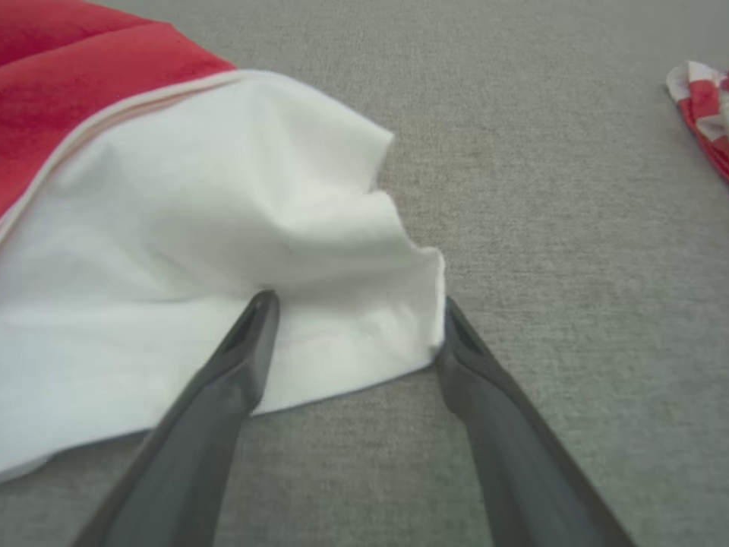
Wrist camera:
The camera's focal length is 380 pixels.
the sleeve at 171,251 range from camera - 0.09 meters
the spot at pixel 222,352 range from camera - 0.08 meters
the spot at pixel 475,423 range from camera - 0.08 meters
